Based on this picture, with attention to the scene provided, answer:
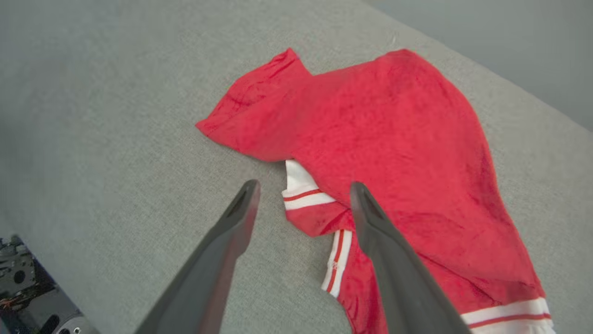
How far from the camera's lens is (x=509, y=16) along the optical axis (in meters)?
0.346

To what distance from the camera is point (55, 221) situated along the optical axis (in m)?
0.232

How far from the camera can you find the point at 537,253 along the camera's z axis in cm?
20.8

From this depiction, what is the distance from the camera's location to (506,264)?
0.184 meters

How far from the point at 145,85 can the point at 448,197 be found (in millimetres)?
329

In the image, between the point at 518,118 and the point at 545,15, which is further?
the point at 545,15

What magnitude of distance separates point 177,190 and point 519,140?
368 millimetres

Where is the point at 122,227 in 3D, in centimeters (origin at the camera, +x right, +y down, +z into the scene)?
(-17.2, 6.1, 22.3)

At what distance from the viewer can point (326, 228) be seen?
0.195 meters

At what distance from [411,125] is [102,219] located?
12.09 inches

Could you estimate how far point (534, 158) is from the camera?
0.237 metres

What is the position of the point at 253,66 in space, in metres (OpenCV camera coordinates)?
(-0.048, -0.114, 0.260)

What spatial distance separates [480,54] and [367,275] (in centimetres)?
47.5

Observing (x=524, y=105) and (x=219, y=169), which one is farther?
(x=524, y=105)

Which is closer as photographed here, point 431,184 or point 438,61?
point 431,184

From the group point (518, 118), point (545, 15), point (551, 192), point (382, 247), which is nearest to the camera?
point (382, 247)

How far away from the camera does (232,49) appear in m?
0.267

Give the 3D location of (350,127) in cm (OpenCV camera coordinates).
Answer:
(4.5, -3.1, 18.7)

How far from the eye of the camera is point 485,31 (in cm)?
38.6

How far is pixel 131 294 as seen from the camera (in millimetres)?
212

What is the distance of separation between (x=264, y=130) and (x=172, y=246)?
140mm

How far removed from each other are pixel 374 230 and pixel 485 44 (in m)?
0.513

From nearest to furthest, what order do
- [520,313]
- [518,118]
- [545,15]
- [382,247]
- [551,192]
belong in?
[382,247] → [520,313] → [551,192] → [518,118] → [545,15]
